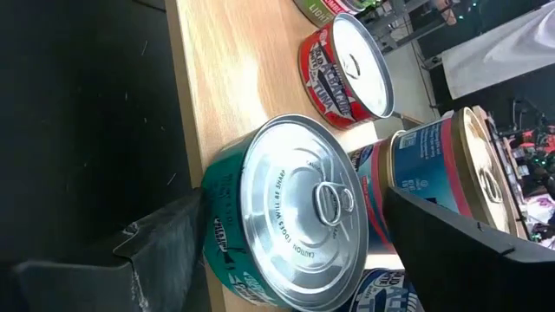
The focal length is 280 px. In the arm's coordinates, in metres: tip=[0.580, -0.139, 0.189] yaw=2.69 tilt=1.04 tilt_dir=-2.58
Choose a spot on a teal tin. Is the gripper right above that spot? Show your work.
Teal tin: at (286, 216)
Spot straight below the gripper: (287, 206)
Error right in the image: about 0.000 m
Error up in the image: about -0.004 m
Image right, in the arm's axes = (cos(yaw), sin(yaw)) = (cos(2.69), sin(2.69)) = (-0.900, 0.436)
Image up, in the arm's axes = (-sin(yaw), cos(yaw)) = (-0.436, -0.900)
Move = error right * image right + error up * image up = 0.000 * (-0.900, 0.436) + (-0.004) * (-0.436, -0.900) = (0.002, 0.004) m
Target = tip + move = (0.580, -0.139) + (0.002, 0.004) = (0.582, -0.135) m
Length of the move = sqrt(0.002^2 + 0.004^2) = 0.004 m
Lined up (within 0.02 m)? 0.004 < 0.02, so yes
